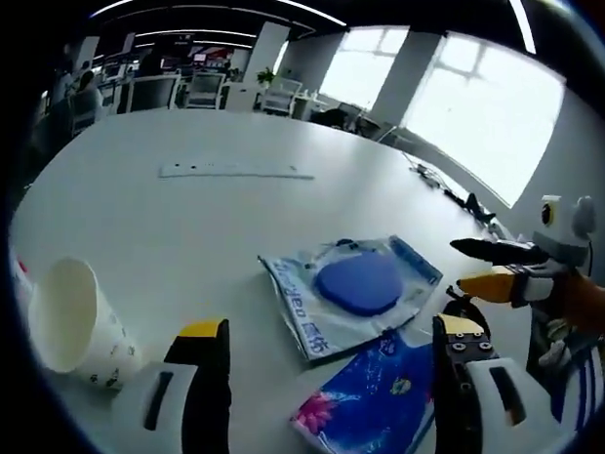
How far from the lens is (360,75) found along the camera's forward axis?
9.102 ft

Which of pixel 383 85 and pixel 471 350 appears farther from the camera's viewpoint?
pixel 383 85

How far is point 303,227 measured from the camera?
275mm

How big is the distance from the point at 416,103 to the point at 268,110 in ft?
6.802

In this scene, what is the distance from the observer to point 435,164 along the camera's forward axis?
1.912 meters

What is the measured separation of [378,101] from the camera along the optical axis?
254.2cm

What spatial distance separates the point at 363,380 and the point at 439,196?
2.582 ft

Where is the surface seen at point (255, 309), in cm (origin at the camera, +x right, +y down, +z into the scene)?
(-4.2, 7.0, 16.7)

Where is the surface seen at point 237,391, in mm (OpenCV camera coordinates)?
(-50, 115, 107)

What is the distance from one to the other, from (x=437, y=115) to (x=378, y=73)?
137.0 centimetres

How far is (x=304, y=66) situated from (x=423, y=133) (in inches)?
144.79

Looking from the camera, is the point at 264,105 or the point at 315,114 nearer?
the point at 315,114

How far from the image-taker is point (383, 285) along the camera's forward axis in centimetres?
21.2

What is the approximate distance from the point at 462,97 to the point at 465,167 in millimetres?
882

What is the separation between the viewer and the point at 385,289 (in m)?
0.208

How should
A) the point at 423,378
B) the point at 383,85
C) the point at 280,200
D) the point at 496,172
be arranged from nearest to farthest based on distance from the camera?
the point at 423,378 < the point at 280,200 < the point at 496,172 < the point at 383,85

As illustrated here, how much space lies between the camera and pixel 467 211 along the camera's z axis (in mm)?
730

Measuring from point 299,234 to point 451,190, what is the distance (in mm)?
990

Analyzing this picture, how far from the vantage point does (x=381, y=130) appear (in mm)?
1695

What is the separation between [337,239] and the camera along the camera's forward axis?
27.7cm

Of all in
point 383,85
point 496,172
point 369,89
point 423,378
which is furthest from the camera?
point 369,89

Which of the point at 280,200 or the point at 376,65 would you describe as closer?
the point at 280,200

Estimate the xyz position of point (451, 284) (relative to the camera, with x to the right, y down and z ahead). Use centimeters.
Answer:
(24.6, 9.6, 27.1)
